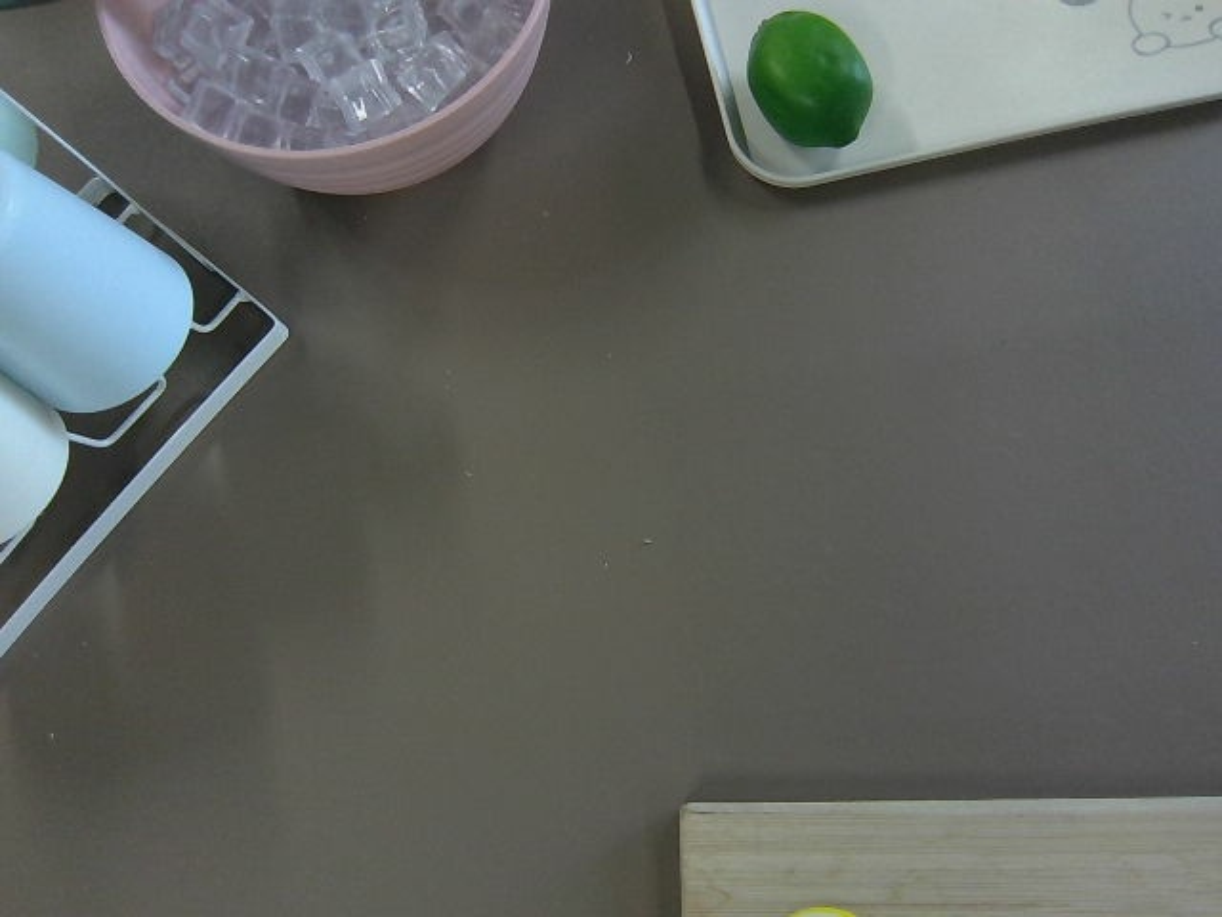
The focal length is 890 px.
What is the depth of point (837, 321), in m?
0.426
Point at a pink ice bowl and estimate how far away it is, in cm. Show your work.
Position in the image: (325, 88)
Edges: (138, 97), (520, 97)
Size in the image = 520 − 138 = 382 px
Real size ≈ 15.4 cm
Distance from the camera = focal length × real size ÷ size in the image = 890 × 15.4 ÷ 382 = 35.9 cm
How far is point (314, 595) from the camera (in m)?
0.408
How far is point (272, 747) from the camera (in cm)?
39.5
